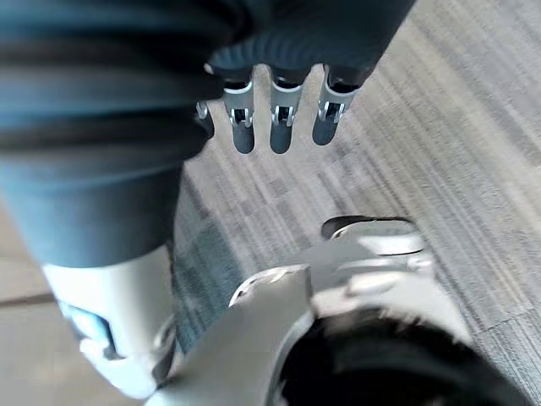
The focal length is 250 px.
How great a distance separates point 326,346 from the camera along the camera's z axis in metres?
0.13

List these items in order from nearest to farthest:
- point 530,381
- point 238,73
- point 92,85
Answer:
point 92,85 < point 238,73 < point 530,381

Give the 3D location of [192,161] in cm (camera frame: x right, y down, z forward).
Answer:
(-17.6, -12.5, 63.0)

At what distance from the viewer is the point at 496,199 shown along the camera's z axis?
48.5cm

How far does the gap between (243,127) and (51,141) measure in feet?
0.41

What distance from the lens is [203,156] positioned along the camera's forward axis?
0.63 meters

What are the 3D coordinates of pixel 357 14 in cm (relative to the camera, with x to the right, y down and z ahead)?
(2.4, -5.1, 6.6)

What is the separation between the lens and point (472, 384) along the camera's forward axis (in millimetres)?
114

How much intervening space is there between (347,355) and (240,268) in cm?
45.7

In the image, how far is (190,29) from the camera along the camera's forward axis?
0.05 meters

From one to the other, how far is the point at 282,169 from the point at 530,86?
525 millimetres

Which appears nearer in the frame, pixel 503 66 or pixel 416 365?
pixel 416 365

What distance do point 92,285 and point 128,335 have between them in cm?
1.8

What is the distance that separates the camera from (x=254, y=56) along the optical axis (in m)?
0.07

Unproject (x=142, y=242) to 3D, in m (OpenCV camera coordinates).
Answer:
(-0.029, 0.007, 0.062)

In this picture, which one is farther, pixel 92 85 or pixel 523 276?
pixel 523 276

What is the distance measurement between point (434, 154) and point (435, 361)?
0.51 metres

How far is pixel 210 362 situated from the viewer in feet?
0.38

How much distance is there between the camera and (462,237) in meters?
0.49

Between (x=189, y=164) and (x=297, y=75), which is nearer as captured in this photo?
(x=297, y=75)

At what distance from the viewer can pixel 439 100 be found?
1.747 feet

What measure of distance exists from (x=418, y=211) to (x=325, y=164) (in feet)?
0.68

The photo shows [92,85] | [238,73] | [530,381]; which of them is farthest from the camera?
[530,381]
